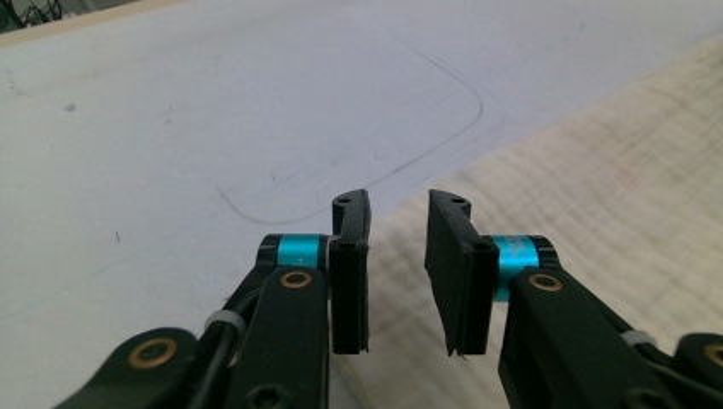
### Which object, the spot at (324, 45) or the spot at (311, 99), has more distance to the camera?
The spot at (324, 45)

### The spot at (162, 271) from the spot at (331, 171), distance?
Approx. 79mm

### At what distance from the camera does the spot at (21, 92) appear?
Approx. 204mm

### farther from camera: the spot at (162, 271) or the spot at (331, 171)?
The spot at (331, 171)

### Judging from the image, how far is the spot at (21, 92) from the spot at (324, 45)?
Approx. 173mm

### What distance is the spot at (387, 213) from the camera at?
Approx. 153mm

